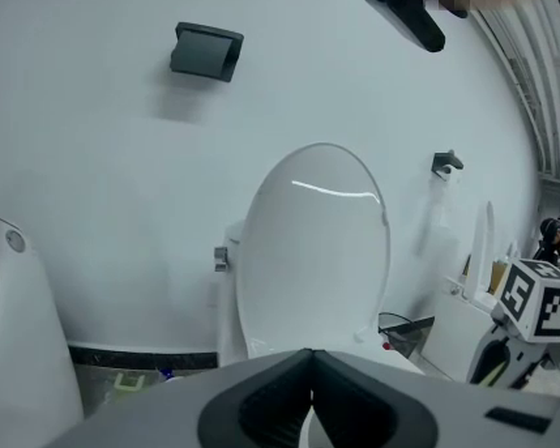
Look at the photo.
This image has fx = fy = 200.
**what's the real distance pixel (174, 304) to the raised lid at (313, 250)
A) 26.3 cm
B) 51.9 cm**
B

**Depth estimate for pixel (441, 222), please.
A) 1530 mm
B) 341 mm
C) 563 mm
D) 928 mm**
D

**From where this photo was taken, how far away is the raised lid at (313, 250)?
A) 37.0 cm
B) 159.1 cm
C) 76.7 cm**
A

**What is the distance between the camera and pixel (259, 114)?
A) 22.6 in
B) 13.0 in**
A

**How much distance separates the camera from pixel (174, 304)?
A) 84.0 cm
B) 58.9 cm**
B

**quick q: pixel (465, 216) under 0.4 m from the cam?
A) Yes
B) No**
B

